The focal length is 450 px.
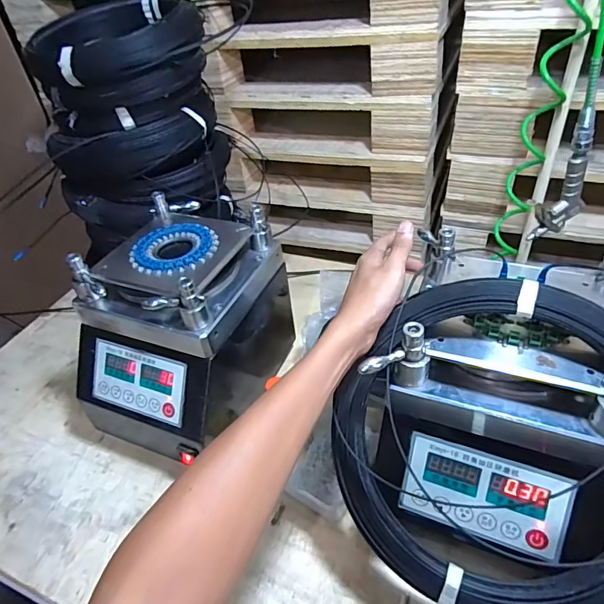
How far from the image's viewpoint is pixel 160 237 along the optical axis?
2.113 ft

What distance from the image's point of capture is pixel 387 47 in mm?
807

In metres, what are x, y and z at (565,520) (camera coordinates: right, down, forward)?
(0.246, 0.203, 0.423)

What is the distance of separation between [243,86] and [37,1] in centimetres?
53.2

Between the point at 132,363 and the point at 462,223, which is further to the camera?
the point at 462,223

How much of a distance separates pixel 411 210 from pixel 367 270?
0.602 meters

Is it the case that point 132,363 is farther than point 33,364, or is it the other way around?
point 33,364

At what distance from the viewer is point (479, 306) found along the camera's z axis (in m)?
0.420

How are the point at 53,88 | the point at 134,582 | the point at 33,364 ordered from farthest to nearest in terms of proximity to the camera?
the point at 33,364, the point at 53,88, the point at 134,582

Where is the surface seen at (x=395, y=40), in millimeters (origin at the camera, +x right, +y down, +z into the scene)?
(168, -473, 796)

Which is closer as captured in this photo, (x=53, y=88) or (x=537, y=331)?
(x=537, y=331)

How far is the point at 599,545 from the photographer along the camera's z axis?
418mm

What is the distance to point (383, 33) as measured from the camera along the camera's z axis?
31.33 inches

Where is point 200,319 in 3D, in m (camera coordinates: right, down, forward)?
(-0.122, 0.020, 0.547)

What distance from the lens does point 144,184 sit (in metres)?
0.840

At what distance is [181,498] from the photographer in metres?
0.304

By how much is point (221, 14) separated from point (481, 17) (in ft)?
1.751

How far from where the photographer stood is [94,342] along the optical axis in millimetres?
633

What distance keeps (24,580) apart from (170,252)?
1.479 feet

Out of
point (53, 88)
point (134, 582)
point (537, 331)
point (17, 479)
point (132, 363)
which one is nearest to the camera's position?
point (134, 582)

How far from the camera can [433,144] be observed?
1006 millimetres

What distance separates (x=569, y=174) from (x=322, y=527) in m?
0.578

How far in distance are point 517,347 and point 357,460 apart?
0.196 m
